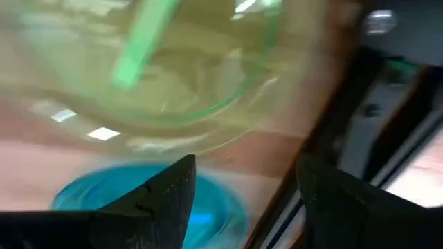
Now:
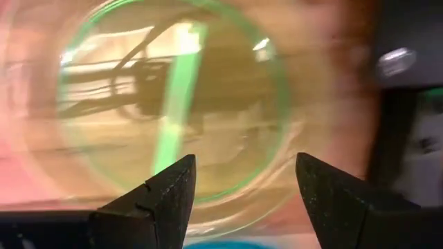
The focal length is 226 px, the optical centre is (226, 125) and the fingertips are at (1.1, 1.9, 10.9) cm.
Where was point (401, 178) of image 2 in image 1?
[343, 136]
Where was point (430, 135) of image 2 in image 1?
[377, 102]
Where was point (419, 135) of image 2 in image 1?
[369, 100]
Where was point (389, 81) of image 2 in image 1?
[368, 40]
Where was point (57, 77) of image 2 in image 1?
out of view
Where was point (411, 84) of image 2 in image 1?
[383, 49]
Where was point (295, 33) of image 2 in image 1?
out of view
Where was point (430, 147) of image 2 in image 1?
[374, 112]
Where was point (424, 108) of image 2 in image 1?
[381, 76]
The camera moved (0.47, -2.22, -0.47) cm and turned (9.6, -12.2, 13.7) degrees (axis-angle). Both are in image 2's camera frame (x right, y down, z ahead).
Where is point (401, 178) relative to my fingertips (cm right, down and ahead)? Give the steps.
In image 1: (343, 136)
Lens distortion: small
Corrected for the turn = (343, 136) rotated by (-9.6, 12.2, -13.7) degrees = (419, 140)
Parallax in y = 140 - 178 = -38 px
Pixels from centre = 140 - 125 = 15 px
Depth = (focal length * move down - pixels from centre * move ahead) / parallax = (226 * (-2.22) - 15 * (-0.47)) / (-38) = (-501.72 - (-7.05)) / (-38) = -494.67 / (-38) = 13.0 cm
Right of the camera = (x - centre x) * depth / focal length = (401 - 226) * 13.0 / 226 = 10.1 cm
Down from the camera = (y - centre y) * depth / focal length = (178 - 125) * 13.0 / 226 = 3.0 cm
Offset = (right, down, depth) - fingertips = (10.1, 3.0, 13.0) - (1.1, 1.9, 10.9) = (9.0, 1.1, 2.1) cm
Between the fingers? no
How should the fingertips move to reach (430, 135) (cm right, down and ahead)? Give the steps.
In image 1: (377, 102)
Lens distortion: small
Corrected for the turn = (377, 102) rotated by (-9.6, 12.2, -13.7) degrees = (448, 92)
Parallax in y = 92 - 135 = -43 px
Pixels from centre = 92 - 125 = -33 px
Depth = (focal length * move down - pixels from centre * move ahead) / parallax = (226 * (-2.22) - (-33) * (-0.47)) / (-43) = (-501.72 - 15.51) / (-43) = -517.23 / (-43) = 12.0 cm
Right of the camera ≈ 11.0 cm
Down from the camera ≈ 0.5 cm
Offset = (right, down, depth) - fingertips = (11.0, 0.5, 12.0) - (1.1, 1.9, 10.9) = (9.9, -1.4, 1.1) cm
Between the fingers? no
